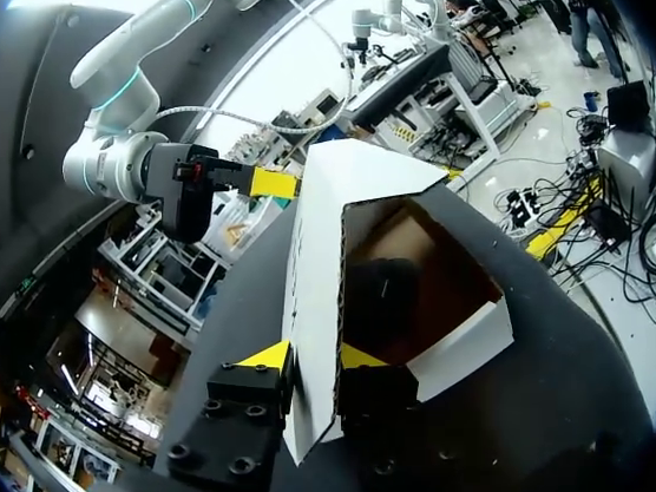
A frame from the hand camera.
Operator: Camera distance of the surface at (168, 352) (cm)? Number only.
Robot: 406.6
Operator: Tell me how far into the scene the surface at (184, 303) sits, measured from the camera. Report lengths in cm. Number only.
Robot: 275.5
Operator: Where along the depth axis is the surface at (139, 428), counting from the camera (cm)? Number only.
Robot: 316.8
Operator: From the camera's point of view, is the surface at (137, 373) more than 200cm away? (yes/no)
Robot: yes
